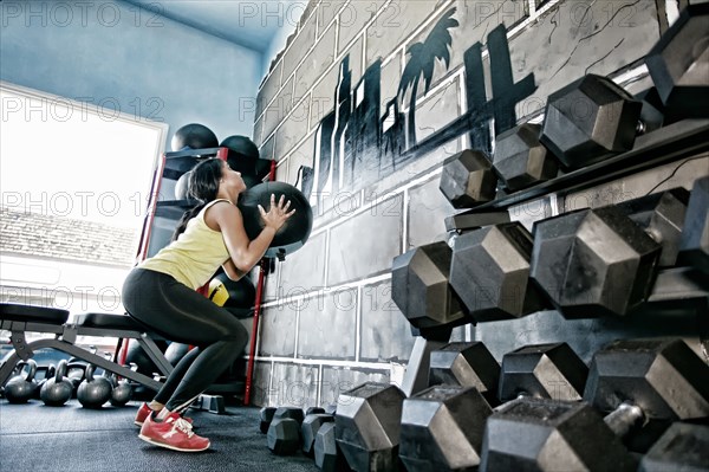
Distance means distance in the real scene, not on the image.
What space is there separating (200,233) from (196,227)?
27 millimetres

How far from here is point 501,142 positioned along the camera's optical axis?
0.78 m

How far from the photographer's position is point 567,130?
0.64 meters

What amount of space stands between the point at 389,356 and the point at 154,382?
4.34 feet

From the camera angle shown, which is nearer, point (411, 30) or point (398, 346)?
point (398, 346)

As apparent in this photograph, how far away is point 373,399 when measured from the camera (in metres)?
0.75

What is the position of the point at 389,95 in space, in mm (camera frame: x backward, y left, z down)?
(-1627, -131, -527)

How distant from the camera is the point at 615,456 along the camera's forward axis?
0.42 metres

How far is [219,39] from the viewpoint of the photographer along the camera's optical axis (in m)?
3.86

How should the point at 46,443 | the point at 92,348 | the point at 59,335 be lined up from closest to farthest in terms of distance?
the point at 46,443 < the point at 59,335 < the point at 92,348

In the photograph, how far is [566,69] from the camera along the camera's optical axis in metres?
0.94

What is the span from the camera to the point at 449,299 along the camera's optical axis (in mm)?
739

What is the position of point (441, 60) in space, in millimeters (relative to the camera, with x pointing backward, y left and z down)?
(-1359, -272, -548)

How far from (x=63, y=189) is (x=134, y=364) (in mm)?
1405

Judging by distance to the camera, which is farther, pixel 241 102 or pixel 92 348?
pixel 241 102

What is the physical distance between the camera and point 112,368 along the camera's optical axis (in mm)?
1936

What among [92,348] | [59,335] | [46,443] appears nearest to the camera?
[46,443]

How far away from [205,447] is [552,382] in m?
0.94

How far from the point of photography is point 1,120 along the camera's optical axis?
2980 millimetres

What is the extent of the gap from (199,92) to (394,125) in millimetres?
2698

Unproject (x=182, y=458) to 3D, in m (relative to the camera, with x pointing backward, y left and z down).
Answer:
(-1.08, 0.43, 0.55)

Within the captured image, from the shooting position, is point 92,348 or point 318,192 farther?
point 92,348

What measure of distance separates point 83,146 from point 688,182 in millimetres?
3574
